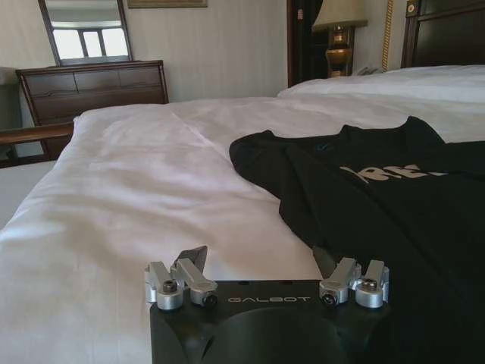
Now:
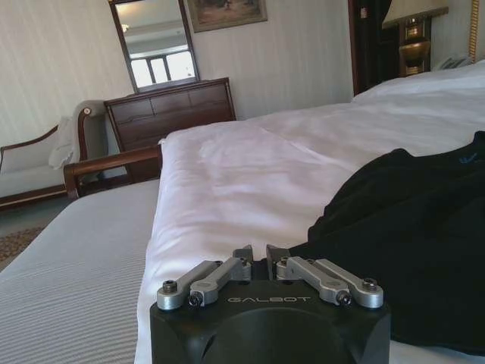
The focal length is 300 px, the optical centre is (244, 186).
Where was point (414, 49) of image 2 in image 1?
[338, 54]
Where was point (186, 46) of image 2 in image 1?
[118, 22]
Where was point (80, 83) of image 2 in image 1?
out of view
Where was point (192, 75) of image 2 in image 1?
[125, 53]
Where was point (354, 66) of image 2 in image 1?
[289, 64]
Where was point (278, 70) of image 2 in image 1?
[216, 60]
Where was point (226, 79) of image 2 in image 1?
[160, 61]
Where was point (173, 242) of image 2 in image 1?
[21, 212]
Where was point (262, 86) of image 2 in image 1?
[199, 74]
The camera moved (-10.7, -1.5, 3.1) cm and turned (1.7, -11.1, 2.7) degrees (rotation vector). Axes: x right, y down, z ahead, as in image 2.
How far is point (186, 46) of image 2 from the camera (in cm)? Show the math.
Same point in image 1: (118, 22)
Lens distortion: small
Without the rotation = (118, 22) rotated by (-1.7, 11.1, -2.7) degrees = (177, 47)
Shift in x = 177 − 186 = -9 px, too small to triangulate
Estimated depth ≈ 306.5 cm
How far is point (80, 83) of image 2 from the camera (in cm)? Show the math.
Same point in image 1: out of view, so can't triangulate
Estimated depth ≈ 298.9 cm
